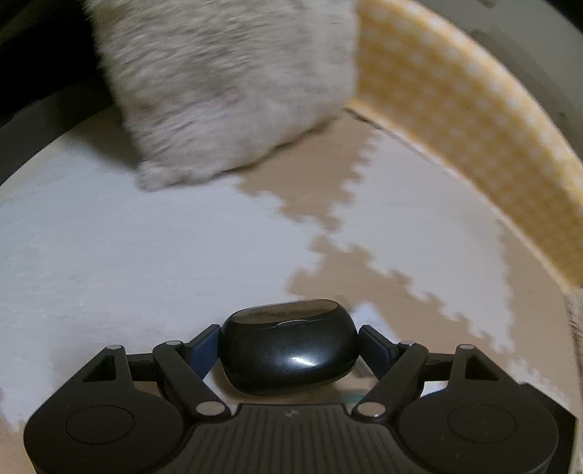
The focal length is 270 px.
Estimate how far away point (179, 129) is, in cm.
18.3
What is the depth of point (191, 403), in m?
0.063
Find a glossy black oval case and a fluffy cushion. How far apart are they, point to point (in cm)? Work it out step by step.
Glossy black oval case: pixel (296, 346), depth ≈ 13.1 cm
Fluffy cushion: pixel (213, 82), depth ≈ 16.7 cm
Difference across the image ≈ 19.0 cm
Depth difference = 16.7 - 13.1 = 3.6 cm
Straight-line distance = sqrt(difference across the image^2 + depth difference^2) = sqrt(19.0^2 + 3.6^2) = 19.3 cm
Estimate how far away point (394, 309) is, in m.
0.230
